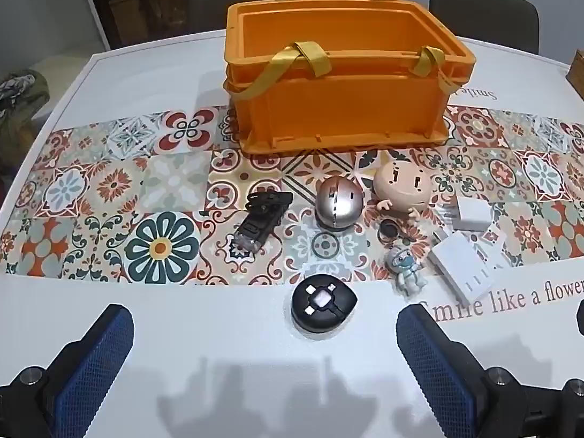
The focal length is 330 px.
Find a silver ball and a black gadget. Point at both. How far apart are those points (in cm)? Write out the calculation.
Silver ball: pixel (340, 203), depth ≈ 34.1 cm
Black gadget: pixel (261, 221), depth ≈ 34.5 cm
Difference in the image plane ≈ 8.5 cm
Depth difference = 34.5 - 34.1 = 0.4 cm
Distance = sqrt(difference in the image plane^2 + depth difference^2) = sqrt(8.5^2 + 0.4^2) = 8.5 cm
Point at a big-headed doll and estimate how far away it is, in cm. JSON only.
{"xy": [403, 186], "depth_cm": 33.8}
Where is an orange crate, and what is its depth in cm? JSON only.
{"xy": [339, 87], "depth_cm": 33.7}
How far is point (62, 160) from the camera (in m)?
0.468
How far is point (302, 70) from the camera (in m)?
0.318
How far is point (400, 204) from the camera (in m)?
0.334
